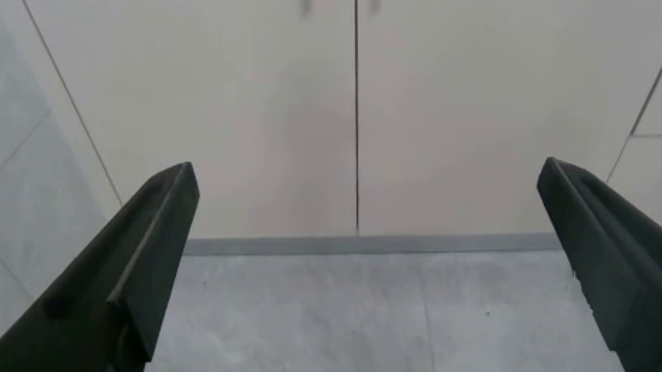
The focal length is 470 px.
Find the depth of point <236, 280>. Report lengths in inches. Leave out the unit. 35.9
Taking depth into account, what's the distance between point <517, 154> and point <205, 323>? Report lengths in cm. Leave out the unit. 61.5
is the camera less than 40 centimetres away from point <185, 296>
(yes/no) No
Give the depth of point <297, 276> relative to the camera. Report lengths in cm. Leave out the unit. 91.6
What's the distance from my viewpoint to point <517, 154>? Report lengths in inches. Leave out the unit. 27.9
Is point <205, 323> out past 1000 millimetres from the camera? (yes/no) No
